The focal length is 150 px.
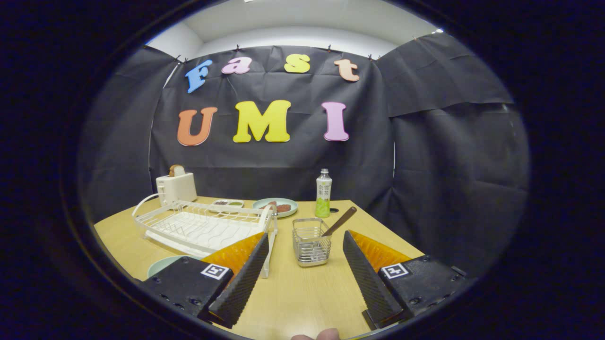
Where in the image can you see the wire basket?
(312, 241)

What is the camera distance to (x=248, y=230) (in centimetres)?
40.8

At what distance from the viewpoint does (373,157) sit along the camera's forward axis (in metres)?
0.94

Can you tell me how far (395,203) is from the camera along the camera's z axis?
90.3cm

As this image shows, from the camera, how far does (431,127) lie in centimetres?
58.8

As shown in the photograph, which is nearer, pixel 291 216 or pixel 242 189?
pixel 291 216

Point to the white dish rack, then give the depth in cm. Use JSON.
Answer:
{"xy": [203, 224], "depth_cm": 39.6}

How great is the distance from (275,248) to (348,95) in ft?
3.54

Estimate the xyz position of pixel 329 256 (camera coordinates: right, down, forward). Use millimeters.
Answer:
(56, 231, 318)

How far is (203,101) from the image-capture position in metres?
0.75

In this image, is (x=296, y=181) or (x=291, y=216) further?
(x=296, y=181)

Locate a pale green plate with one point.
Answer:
(163, 265)

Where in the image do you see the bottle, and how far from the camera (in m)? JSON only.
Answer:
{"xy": [323, 194], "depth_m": 0.569}

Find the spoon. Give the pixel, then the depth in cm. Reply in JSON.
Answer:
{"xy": [339, 221], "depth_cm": 27.3}

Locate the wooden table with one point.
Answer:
(302, 293)

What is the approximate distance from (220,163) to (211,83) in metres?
0.70

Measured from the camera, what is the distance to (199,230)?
0.35 meters

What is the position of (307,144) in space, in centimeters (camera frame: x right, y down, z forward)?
(0.4, -20.1, 90.5)

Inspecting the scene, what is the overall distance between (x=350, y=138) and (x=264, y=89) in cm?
68.1

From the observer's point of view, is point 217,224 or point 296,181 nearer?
point 217,224

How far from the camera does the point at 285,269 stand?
0.26 m

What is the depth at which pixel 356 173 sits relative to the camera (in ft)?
3.13

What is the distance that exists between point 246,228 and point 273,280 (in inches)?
9.28
